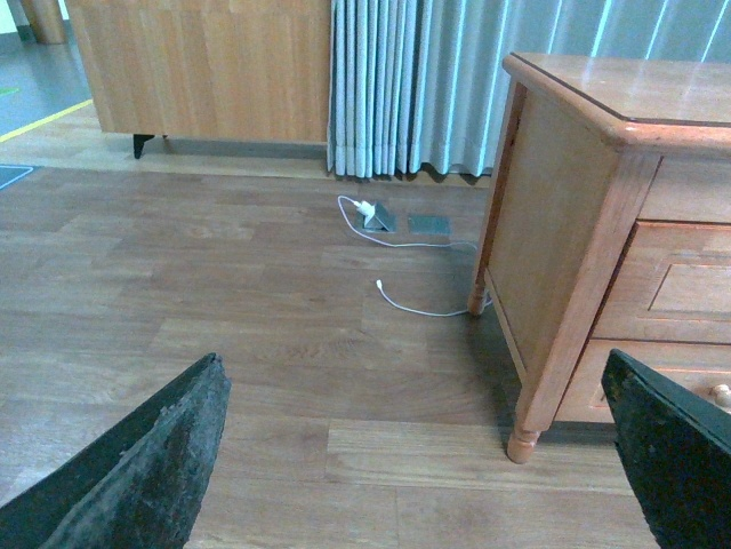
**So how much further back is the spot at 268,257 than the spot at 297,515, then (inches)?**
21.9

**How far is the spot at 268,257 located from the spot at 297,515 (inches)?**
27.1

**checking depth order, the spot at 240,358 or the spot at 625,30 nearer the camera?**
spot at 240,358

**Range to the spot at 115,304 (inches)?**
39.0

